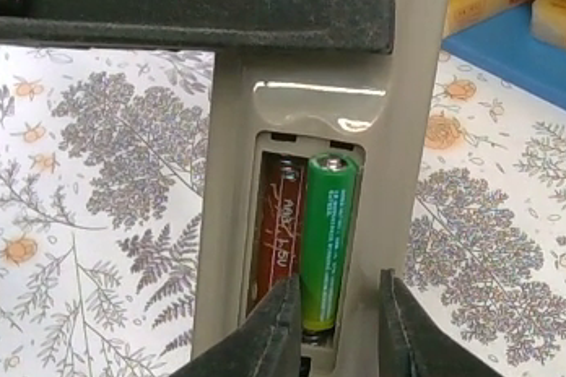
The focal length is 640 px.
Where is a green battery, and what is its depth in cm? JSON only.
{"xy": [330, 171], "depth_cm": 13.3}
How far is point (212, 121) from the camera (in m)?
0.141
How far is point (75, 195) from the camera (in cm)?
41.7
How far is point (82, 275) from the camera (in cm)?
38.6
